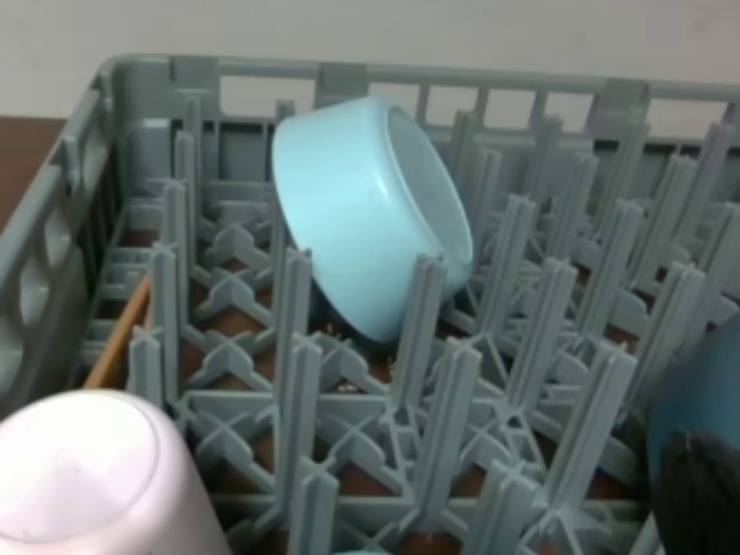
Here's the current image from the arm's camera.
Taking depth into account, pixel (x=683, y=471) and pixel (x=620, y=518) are 22.7 cm apart.
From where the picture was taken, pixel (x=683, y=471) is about 9.1 cm away.
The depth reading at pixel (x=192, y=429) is 29.7 cm.
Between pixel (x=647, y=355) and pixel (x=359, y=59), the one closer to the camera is pixel (x=647, y=355).
